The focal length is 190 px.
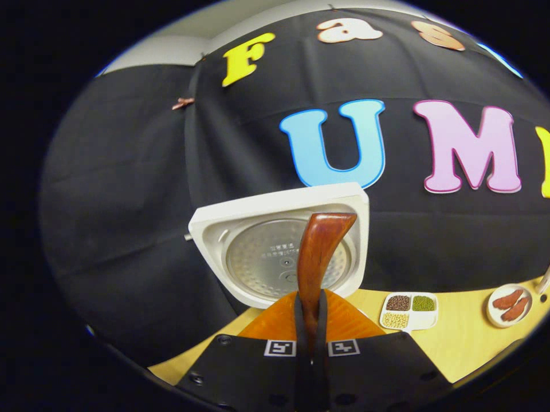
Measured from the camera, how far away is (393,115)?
36.3 cm

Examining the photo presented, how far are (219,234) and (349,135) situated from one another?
45.9 cm

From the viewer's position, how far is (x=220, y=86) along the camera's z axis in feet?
1.869

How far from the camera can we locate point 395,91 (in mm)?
330

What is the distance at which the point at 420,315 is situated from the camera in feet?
0.887

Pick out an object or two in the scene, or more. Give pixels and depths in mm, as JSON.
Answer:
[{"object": "spoon handle", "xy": [317, 257], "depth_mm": 102}, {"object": "lid", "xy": [263, 257], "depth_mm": 245}]

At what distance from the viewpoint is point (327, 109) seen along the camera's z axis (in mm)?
474

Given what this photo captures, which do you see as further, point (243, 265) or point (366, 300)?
point (366, 300)

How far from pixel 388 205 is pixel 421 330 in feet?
1.377

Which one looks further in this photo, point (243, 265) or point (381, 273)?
point (381, 273)

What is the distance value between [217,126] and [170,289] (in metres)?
0.918

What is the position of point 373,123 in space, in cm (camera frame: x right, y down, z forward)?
(25.9, -26.4, 40.3)

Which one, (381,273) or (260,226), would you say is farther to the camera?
(381,273)

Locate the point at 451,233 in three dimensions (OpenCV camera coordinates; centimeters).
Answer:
(50.7, 9.1, 34.0)

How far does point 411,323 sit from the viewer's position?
261 mm

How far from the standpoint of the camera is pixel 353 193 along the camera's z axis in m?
0.191

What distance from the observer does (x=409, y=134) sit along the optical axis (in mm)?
355

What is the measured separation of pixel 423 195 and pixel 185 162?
34.61 inches
